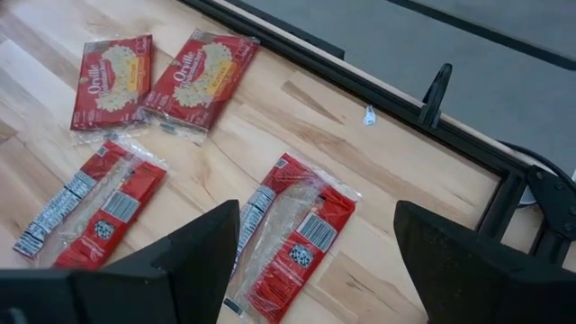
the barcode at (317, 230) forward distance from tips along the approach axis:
0.174 m
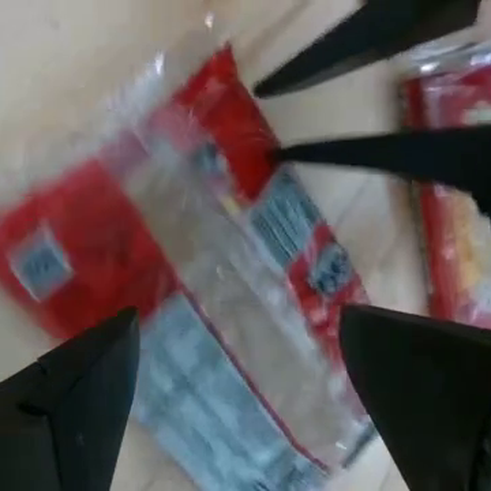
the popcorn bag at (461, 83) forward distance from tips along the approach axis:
0.157 m
